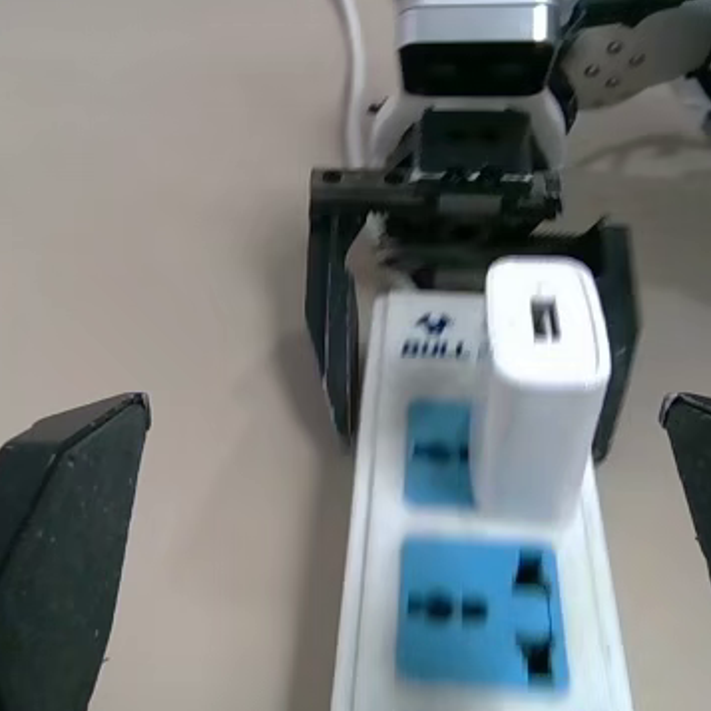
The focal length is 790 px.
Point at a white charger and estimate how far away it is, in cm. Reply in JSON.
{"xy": [548, 377], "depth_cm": 15.0}
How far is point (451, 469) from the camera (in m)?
0.19
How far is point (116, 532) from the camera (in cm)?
9.1
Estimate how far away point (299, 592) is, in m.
0.20
